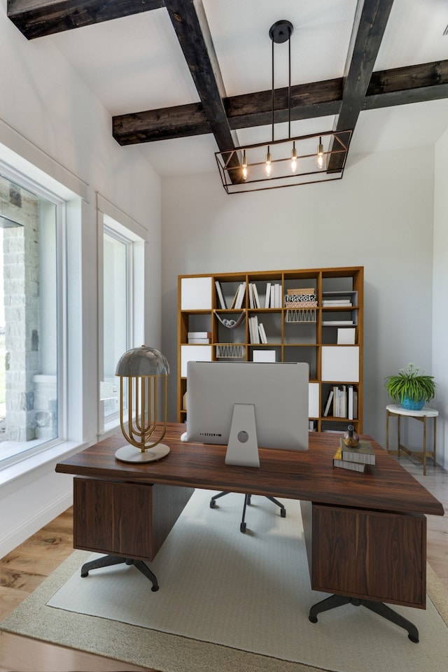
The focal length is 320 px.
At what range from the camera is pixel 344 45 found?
7.32 ft

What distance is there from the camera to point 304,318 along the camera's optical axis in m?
3.38

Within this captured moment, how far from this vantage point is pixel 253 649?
1280 mm

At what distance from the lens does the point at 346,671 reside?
3.90ft

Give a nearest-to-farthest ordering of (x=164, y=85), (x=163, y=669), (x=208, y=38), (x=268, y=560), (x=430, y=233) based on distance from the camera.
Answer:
(x=163, y=669), (x=268, y=560), (x=208, y=38), (x=164, y=85), (x=430, y=233)

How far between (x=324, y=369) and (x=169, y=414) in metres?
1.99

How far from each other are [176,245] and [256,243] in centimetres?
100

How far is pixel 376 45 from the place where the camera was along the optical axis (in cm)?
196

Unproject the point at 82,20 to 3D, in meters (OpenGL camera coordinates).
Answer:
(-0.84, 1.86, -1.91)

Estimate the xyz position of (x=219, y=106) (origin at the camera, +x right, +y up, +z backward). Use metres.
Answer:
(-0.04, 1.78, -2.50)

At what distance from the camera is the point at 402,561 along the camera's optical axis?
4.02 ft

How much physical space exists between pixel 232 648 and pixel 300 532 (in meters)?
0.88

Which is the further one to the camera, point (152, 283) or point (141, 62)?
point (152, 283)

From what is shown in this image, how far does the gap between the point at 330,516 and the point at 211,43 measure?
9.48 ft

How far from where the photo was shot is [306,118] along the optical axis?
2691mm

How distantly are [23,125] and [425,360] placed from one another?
13.0ft

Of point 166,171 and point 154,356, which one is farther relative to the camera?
point 166,171

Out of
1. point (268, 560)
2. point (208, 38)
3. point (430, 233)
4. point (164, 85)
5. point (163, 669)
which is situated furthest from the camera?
point (430, 233)

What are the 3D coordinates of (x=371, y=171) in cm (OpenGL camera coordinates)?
(161, 179, -354)

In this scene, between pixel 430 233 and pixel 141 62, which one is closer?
pixel 141 62

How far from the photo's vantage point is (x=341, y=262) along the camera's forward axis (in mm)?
3609

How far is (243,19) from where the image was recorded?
2051mm

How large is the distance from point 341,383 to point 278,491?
7.38 ft
